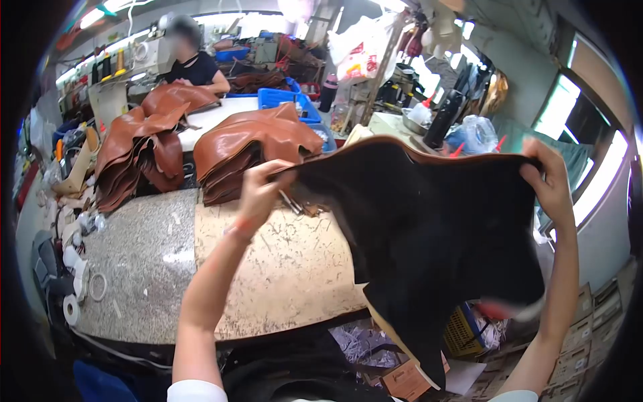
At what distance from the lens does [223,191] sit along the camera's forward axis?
0.565 m

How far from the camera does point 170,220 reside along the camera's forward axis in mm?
498

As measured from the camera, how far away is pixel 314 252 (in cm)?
56.8

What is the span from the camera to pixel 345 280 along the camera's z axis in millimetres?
535

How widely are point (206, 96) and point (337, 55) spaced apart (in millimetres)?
637

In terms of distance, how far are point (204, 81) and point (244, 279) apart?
1153 millimetres

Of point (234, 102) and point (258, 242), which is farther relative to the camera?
point (234, 102)

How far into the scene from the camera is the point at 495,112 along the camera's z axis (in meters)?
0.872

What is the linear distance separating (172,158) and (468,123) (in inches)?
39.19

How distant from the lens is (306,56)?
2.359m

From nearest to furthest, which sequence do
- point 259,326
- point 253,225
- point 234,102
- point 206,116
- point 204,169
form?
point 253,225 → point 259,326 → point 204,169 → point 206,116 → point 234,102

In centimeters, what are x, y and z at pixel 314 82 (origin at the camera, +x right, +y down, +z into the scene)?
(-17.0, -168.8, 246.9)

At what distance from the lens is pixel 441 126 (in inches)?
21.15

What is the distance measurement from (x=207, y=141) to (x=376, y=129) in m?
0.606

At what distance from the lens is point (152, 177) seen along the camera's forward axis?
0.480m

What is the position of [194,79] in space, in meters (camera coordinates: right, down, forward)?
(-0.785, -0.746, 0.867)

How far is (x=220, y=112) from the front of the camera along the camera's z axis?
849 millimetres

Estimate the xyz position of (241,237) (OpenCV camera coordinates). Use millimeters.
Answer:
(-132, 50, 298)

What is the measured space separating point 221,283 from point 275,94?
49.62 inches

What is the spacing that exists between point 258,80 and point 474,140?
1430 millimetres

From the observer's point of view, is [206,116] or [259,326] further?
[206,116]

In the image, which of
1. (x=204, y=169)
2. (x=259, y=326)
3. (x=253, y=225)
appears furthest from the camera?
(x=204, y=169)

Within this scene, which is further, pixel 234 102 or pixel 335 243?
pixel 234 102
